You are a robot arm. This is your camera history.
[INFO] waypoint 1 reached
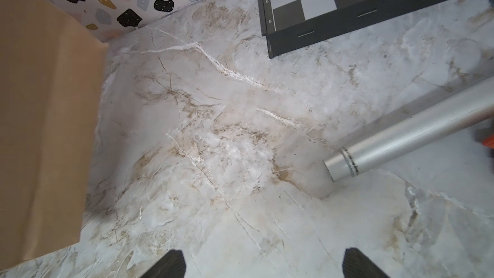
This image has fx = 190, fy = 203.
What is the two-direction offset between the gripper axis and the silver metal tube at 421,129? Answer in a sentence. Relative to where the gripper currently aims, the silver metal tube at 421,129 lies 14.6 centimetres to the right and 2.6 centimetres up.
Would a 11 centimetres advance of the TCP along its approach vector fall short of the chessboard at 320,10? yes
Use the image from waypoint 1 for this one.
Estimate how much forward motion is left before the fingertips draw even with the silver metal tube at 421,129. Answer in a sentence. The forward offset of the silver metal tube at 421,129 from the gripper's fingertips along the gripper's axis is 10.5 centimetres.
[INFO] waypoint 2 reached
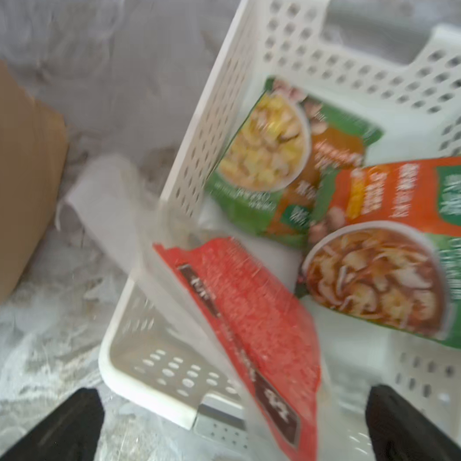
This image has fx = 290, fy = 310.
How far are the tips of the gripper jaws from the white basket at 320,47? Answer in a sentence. The straight-line distance between the gripper tips and the white basket at 320,47 is 27.2 centimetres.
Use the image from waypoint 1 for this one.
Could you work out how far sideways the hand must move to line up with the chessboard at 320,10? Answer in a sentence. The horizontal offset in the image from the tool tip to the chessboard at 320,10 is 7.0 centimetres to the right.
